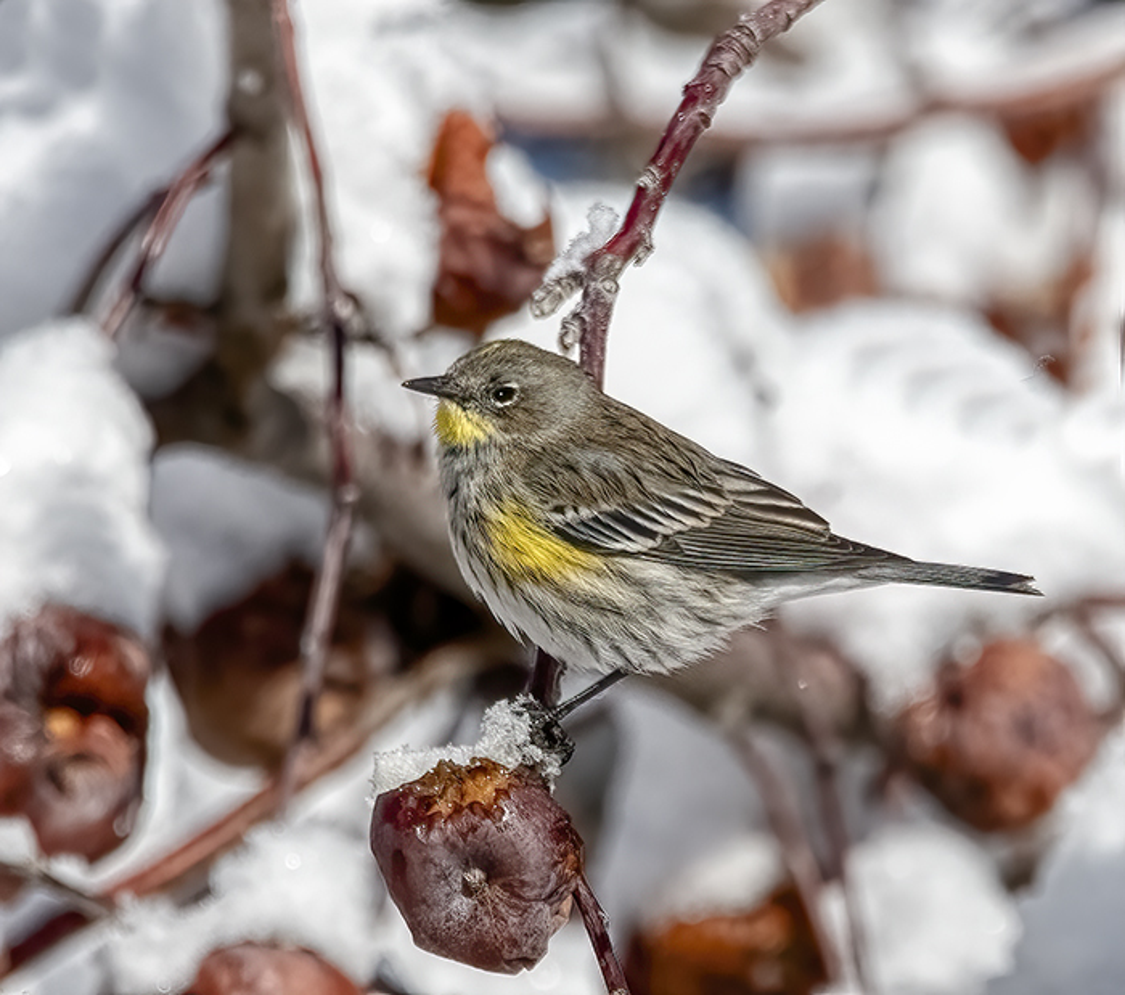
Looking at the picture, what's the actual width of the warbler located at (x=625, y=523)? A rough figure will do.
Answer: about 5 cm
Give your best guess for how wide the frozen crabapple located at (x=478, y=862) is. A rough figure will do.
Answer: about 4 cm
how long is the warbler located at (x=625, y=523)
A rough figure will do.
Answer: about 14 cm
